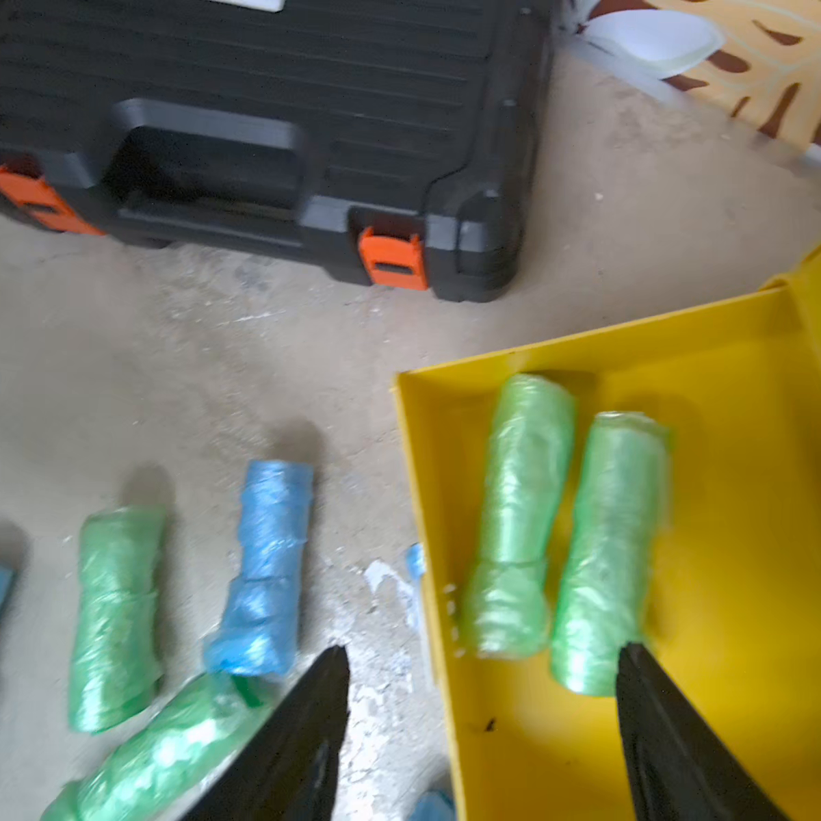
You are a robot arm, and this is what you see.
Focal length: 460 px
From the end effector fingertips to the hard black case seen at (321, 126) it is 278 mm.
The approach-axis offset between the TCP and the green roll seen at (627, 454) is 100 mm.
I need to move sideways to line up with the green roll seen at (627, 454), and the move is 59 mm to the right.
